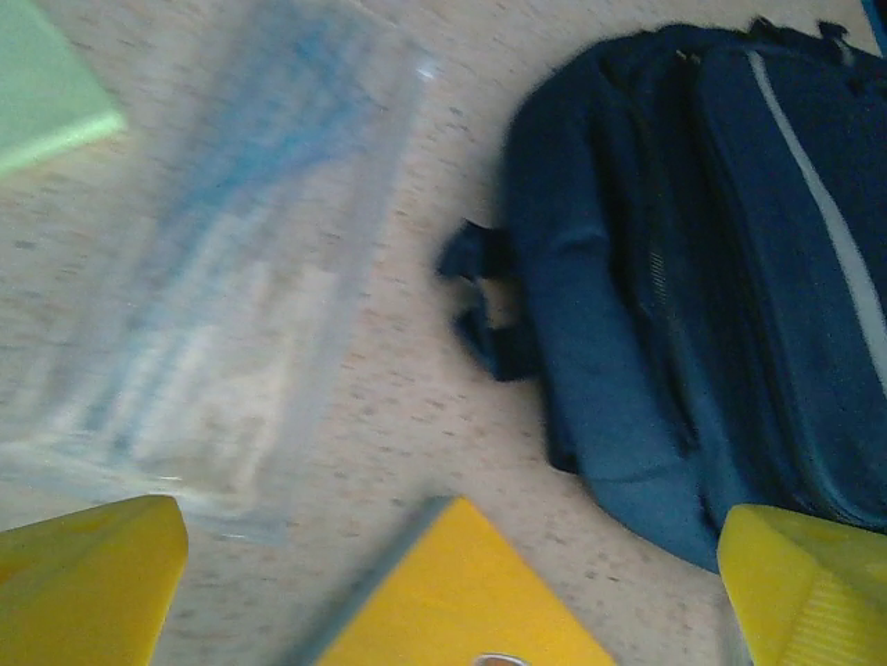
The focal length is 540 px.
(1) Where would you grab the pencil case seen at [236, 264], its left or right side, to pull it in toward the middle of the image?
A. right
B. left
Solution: A. right
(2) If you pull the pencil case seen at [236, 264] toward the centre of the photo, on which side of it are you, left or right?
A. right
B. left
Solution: A. right
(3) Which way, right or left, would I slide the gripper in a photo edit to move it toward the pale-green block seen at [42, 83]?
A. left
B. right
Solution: A. left
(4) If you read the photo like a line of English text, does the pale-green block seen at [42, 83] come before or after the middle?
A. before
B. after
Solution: A. before
